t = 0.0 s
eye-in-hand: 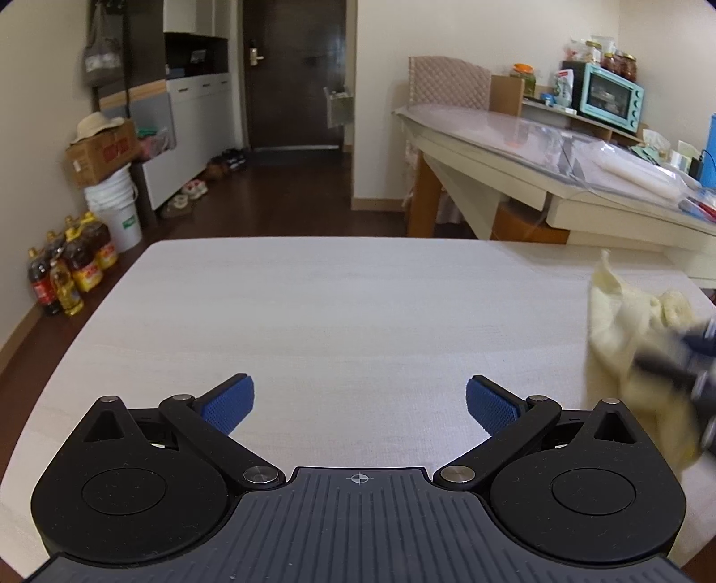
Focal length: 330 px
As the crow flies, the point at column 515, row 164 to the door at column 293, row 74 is 10.2 feet.
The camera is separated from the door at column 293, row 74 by 8.7 feet.
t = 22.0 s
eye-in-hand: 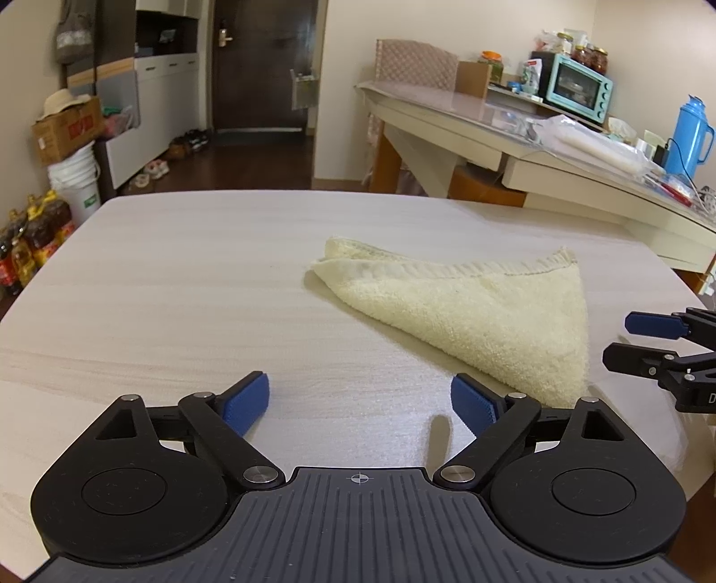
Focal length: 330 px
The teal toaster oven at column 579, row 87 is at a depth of 4.1 feet.
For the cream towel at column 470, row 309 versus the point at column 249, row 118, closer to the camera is the cream towel at column 470, row 309.
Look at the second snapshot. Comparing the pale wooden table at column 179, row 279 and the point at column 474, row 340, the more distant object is the pale wooden table at column 179, row 279.
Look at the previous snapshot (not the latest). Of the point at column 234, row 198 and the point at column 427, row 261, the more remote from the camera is the point at column 234, row 198.
